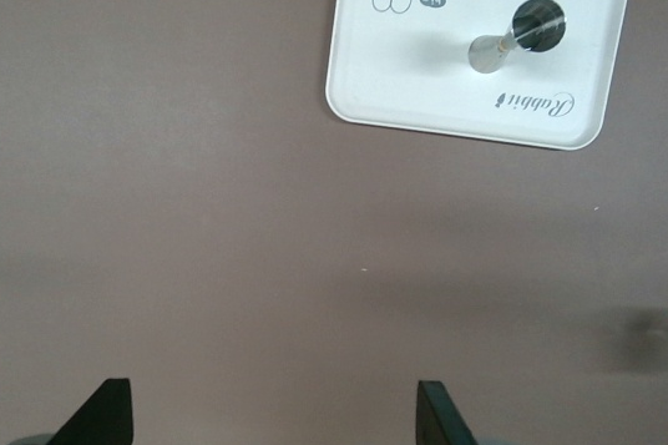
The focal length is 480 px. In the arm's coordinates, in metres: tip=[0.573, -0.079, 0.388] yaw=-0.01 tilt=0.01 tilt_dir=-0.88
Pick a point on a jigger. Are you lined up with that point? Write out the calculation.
Jigger: at (537, 29)
Going straight down, the gripper lands at: (293, 249)
Error right in the image ≈ 0.216 m
Error up in the image ≈ 0.202 m
Image right, in the arm's axes = (cos(yaw), sin(yaw)) = (cos(-0.01), sin(-0.01)) = (1.000, -0.010)
Image up, in the arm's axes = (-sin(yaw), cos(yaw)) = (0.010, 1.000)
Move = error right · image right + error up · image up = 0.216 · (1.000, -0.010) + 0.202 · (0.010, 1.000) = (0.218, 0.200) m
New position = tip + move = (0.573, -0.079) + (0.218, 0.200) = (0.791, 0.121) m
Distance to move = √(0.218² + 0.200²) = 0.296 m
Lined up (within 0.02 m)? 0.296 ≥ 0.02, so no
